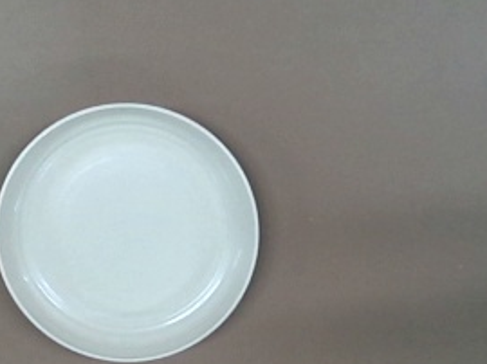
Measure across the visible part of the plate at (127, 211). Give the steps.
Physical size ~ 19.9 cm
Edge pixels: (127, 103), (127, 361)
Apparent size = 361 - 103 = 258 px
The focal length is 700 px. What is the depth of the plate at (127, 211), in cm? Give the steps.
Depth = focal length * physical size / apparent size = 700 * 19.9 / 258 = 54.0 cm
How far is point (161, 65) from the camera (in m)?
0.521
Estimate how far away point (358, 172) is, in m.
0.536
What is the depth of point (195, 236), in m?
0.542
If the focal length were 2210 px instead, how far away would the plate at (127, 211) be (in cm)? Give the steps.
Depth = focal length * physical size / apparent size = 2210 * 19.9 / 258 = 170.5 cm
